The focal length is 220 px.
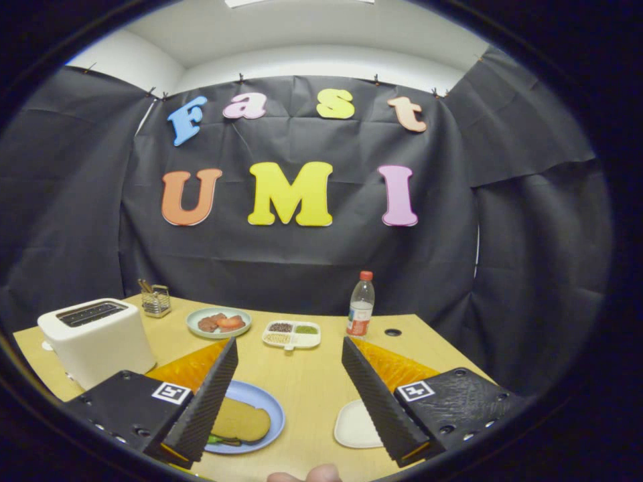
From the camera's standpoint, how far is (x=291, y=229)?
88.7 cm

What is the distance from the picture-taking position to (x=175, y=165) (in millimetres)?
850

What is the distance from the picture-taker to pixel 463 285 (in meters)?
0.85

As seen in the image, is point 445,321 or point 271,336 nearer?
point 271,336

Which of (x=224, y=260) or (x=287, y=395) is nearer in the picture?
(x=287, y=395)

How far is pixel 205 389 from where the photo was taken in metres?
0.07

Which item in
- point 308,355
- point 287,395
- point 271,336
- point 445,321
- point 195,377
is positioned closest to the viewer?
point 195,377

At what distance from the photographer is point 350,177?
90.4 cm

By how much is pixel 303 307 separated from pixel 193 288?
0.51 metres

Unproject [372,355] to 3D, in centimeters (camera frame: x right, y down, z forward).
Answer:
(3.4, 8.1, 11.5)

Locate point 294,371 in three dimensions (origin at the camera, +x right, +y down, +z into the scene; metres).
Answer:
(-0.048, 0.319, 0.375)

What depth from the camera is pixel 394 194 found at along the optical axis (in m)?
0.90

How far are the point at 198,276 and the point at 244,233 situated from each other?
31.1 centimetres

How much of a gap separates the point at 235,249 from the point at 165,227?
1.260 feet

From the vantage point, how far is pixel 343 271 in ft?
2.92

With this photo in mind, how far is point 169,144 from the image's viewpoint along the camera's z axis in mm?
845

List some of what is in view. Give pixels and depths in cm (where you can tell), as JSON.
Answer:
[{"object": "bread", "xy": [240, 422]}, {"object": "blue plate", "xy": [270, 409]}, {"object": "wooden table", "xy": [303, 381], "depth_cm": 34.1}, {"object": "white toaster", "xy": [96, 338]}]

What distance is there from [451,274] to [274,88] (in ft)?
4.66
